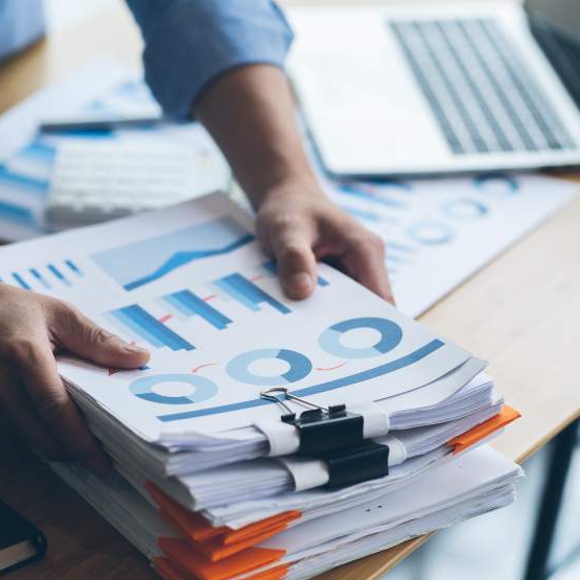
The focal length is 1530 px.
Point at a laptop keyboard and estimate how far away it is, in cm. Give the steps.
Position in the image: (480, 87)
Edges: (398, 20), (547, 149)
Apparent span = sqrt((547 - 398)^2 + (149 - 20)^2) = 197 px
True span: about 18.8 cm
Depth = focal length * true span / apparent span = 1530 * 18.8 / 197 = 146.0 cm
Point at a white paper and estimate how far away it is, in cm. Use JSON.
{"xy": [222, 320], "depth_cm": 101.2}
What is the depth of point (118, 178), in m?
1.27
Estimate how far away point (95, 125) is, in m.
1.40
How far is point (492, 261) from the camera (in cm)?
121.4
